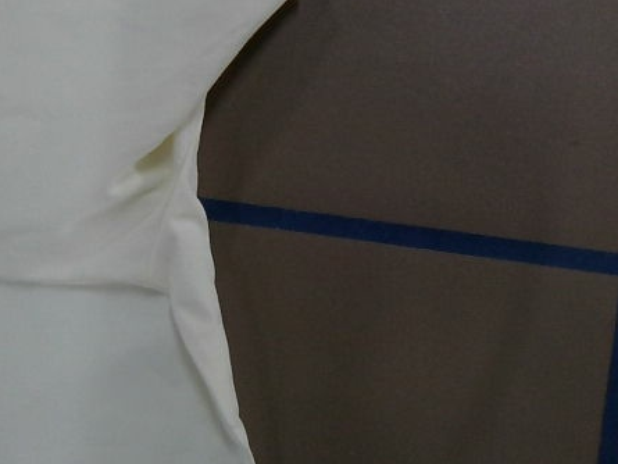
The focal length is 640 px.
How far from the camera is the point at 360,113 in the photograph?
0.30m

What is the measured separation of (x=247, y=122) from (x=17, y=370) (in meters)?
0.16

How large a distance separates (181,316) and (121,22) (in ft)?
0.46

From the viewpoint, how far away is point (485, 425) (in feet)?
0.94

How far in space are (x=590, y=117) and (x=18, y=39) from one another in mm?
269

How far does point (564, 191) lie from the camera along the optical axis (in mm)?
286

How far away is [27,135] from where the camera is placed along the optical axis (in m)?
0.31

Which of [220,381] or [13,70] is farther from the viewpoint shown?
[13,70]

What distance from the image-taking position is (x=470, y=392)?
0.29 metres

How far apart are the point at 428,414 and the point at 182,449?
111 mm

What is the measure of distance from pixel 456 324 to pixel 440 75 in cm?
11.5

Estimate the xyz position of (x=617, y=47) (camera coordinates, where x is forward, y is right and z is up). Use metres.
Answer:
(0.285, 0.141, 0.084)

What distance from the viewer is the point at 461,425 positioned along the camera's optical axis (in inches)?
11.32

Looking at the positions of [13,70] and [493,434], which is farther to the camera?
[13,70]

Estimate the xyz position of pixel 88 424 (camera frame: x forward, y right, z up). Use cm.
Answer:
(30.0, -10.0, -8.8)

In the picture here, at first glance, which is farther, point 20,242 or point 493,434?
point 20,242

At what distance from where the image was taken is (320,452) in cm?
29.4

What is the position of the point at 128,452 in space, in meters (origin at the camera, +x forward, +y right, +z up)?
(0.296, -0.081, -0.099)

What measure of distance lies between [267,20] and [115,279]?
139 millimetres

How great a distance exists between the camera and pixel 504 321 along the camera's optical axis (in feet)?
0.94

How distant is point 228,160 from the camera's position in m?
0.30
